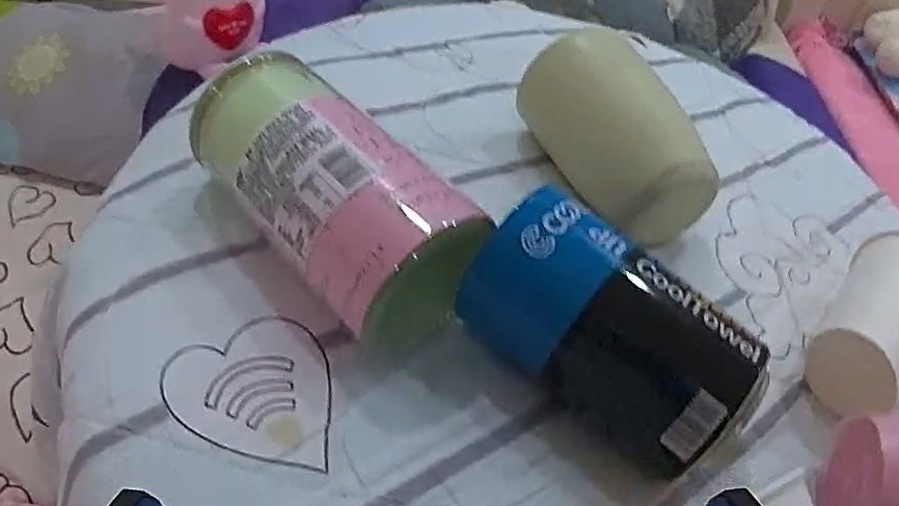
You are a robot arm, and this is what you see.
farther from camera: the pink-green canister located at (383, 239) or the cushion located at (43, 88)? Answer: the cushion
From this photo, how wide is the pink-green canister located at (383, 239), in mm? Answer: roughly 59 mm
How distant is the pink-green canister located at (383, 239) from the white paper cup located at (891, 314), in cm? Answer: roughly 23.0 cm
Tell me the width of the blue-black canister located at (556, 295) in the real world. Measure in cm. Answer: roughly 6.1 cm
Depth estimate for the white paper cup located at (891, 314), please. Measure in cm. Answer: roughly 23.8 cm
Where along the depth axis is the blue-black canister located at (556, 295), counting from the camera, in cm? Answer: roughly 21.4 cm
